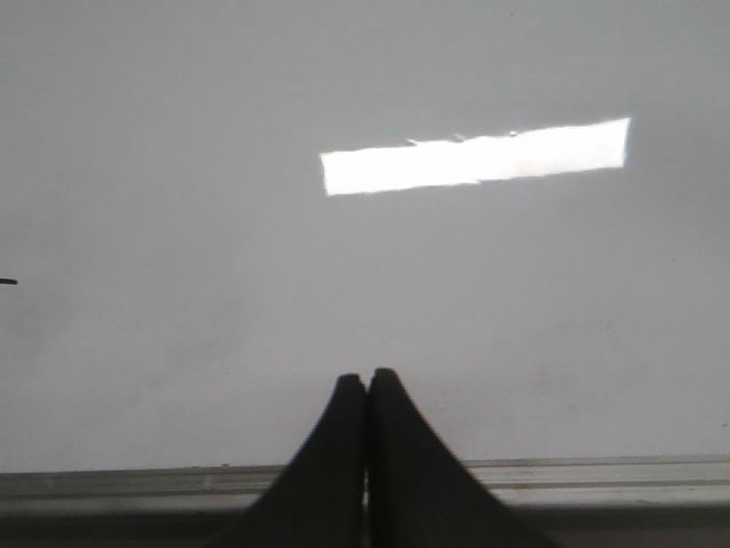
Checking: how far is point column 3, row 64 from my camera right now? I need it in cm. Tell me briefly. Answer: Point column 3, row 64 appears at a camera distance of 32.8 centimeters.
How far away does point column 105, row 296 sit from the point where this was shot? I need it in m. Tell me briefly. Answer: The estimated depth of point column 105, row 296 from the camera is 0.278 meters.
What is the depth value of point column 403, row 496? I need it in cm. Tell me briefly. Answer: Point column 403, row 496 is at a depth of 7.1 centimeters.
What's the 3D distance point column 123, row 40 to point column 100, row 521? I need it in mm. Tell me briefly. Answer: Measured in 3D, the distance from point column 123, row 40 to point column 100, row 521 is 253 millimeters.
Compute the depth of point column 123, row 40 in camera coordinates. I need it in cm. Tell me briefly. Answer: The depth of point column 123, row 40 is 32.3 centimeters.
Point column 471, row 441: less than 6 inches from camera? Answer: no
